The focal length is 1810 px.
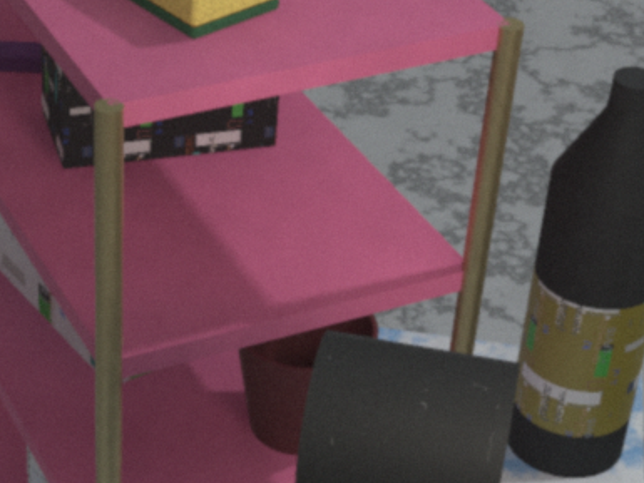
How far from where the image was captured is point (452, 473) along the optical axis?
731mm

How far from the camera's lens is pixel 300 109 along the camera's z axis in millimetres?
1133

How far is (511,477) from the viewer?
133.7 centimetres

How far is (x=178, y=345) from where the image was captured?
93.0 cm

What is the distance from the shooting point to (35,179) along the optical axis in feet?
3.437

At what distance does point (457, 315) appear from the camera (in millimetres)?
1018

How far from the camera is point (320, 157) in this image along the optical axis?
1088mm

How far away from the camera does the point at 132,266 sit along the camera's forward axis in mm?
983

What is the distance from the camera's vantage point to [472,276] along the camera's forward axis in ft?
3.277
